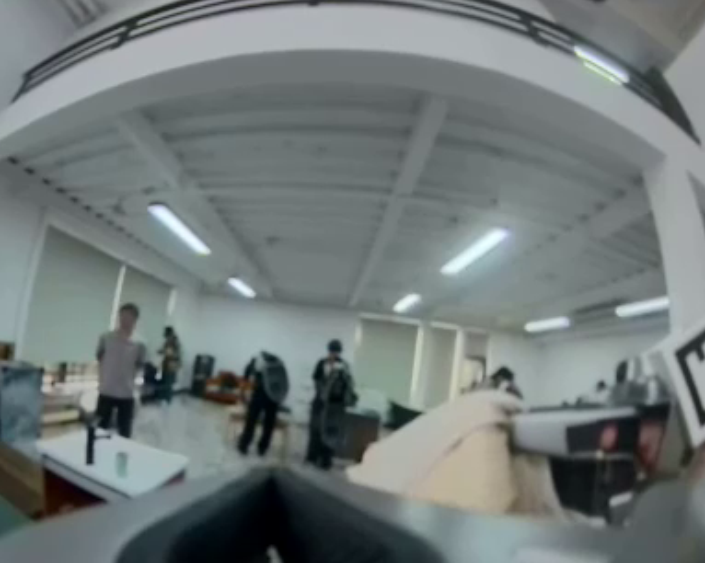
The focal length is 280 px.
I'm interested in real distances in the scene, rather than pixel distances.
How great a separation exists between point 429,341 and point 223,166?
197.63 inches

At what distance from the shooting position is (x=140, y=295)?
156.48 inches

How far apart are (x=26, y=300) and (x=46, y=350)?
29.26 inches

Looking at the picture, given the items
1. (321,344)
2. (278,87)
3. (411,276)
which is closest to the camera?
(278,87)

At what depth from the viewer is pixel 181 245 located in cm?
391.9

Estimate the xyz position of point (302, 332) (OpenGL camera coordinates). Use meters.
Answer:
(-0.981, -1.019, -5.492)

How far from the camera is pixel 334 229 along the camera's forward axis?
133.85 inches

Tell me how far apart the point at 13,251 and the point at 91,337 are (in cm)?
176.0

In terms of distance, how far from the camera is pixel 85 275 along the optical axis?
268.3 cm

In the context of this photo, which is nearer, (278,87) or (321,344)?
(278,87)

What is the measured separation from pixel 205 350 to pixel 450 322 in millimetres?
5242

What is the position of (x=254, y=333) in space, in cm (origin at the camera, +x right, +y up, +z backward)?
(-198.2, -106.5, -537.2)

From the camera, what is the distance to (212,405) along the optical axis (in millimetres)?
4573

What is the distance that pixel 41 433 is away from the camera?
1.43 meters

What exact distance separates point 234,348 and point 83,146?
455.0cm

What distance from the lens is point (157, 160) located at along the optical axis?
1754mm

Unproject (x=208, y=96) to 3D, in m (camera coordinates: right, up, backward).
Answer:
(-0.831, 1.255, -1.516)

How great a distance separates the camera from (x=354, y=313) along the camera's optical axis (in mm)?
5716

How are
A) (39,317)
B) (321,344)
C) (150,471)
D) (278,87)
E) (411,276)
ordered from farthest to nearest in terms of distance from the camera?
(321,344) → (411,276) → (39,317) → (278,87) → (150,471)

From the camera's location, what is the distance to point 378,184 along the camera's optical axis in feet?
8.32

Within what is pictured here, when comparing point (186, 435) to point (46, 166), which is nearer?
point (46, 166)

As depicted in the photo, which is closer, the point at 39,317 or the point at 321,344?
the point at 39,317

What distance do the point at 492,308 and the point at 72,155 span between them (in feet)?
22.64
